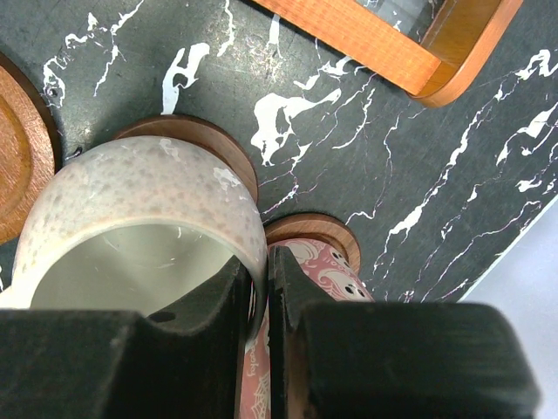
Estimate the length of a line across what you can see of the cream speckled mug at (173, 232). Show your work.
True size ~ 8.0 cm
Opposite edges: (29, 216), (265, 243)
Size in the image = sqrt((265 - 29)**2 + (243 - 216)**2) = 238 px
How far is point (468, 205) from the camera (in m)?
0.255
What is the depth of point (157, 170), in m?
0.113
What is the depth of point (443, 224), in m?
0.257
